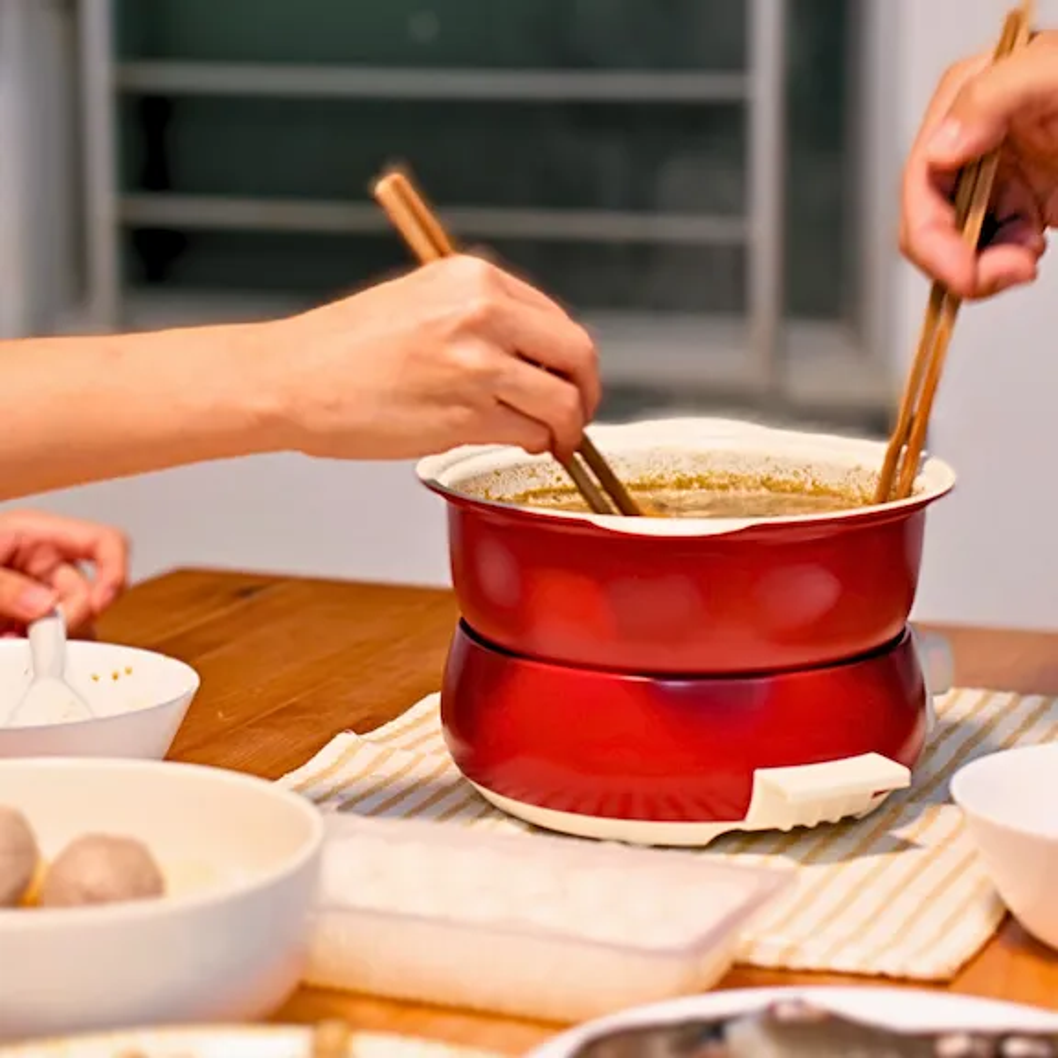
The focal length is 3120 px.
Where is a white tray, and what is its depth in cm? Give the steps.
Position in the image: (524, 919)
Opposite edges: (318, 911), (744, 926)
Span in pixels = √((744 - 318)² + (926 - 911)²) = 426 px
True span ≈ 15.6 cm
Depth = focal length · true span / span in pixels = 3120 · 15.6 / 426 = 114.3 cm
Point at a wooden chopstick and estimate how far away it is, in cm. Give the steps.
Position in the image: (945, 305)
Opposite edges: (886, 500), (1029, 0)
Span in pixels = √((1029 - 886)² + (500 - 0)²) = 520 px
True span ≈ 23.1 cm
Depth = focal length · true span / span in pixels = 3120 · 23.1 / 520 = 138.6 cm
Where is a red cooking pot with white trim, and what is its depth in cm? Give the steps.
Position in the image: (684, 559)
Opposite edges: (452, 551), (919, 559)
Span in pixels = √((919 - 452)² + (559 - 551)²) = 467 px
True span ≈ 19.4 cm
Depth = focal length · true span / span in pixels = 3120 · 19.4 / 467 = 129.6 cm
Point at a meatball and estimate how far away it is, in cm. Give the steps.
Position in the image: (101, 873)
Opposite edges: (45, 880), (157, 866)
Span in pixels = √((157 - 45)² + (880 - 866)²) = 113 px
True span ≈ 3.8 cm
Depth = focal length · true span / span in pixels = 3120 · 3.8 / 113 = 104.9 cm
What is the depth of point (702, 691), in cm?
129.2
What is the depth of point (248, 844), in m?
1.119
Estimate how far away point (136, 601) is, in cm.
177.4
